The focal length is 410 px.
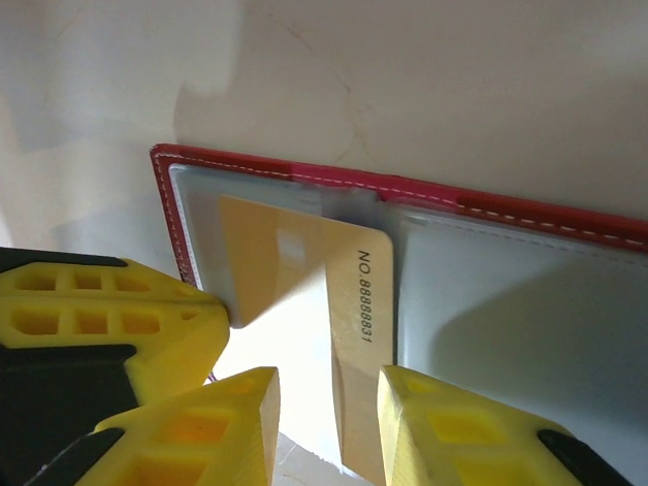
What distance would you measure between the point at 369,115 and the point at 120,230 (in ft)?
0.478

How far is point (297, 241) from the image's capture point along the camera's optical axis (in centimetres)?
10.2

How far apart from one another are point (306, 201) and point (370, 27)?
4.0cm

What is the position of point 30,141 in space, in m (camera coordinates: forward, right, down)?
(0.211, -0.155, -0.053)

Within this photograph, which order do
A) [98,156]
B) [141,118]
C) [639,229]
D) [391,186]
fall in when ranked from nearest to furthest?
[639,229] → [391,186] → [141,118] → [98,156]

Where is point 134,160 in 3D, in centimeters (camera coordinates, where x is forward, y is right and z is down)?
(15.0, -7.1, -3.1)

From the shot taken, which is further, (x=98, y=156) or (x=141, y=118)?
(x=98, y=156)

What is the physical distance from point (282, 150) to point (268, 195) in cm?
1.2

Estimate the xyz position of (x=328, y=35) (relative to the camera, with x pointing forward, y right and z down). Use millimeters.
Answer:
(82, 1, -42)

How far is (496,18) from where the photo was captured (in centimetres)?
6.3

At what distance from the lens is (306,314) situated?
116 millimetres

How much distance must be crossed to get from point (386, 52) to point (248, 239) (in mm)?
62

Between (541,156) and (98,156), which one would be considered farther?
(98,156)

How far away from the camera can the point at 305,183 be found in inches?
3.89

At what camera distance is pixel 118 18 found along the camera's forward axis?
0.122m

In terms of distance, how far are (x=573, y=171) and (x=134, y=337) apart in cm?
10.5

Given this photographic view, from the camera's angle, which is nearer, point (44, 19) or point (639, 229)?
point (639, 229)

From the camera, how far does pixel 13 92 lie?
0.197m

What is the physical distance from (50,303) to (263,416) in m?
0.071

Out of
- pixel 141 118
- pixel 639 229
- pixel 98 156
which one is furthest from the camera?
pixel 98 156

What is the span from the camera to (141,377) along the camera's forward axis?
101 mm

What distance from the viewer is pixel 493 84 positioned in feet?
0.220

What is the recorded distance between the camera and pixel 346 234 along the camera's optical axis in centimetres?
9.5
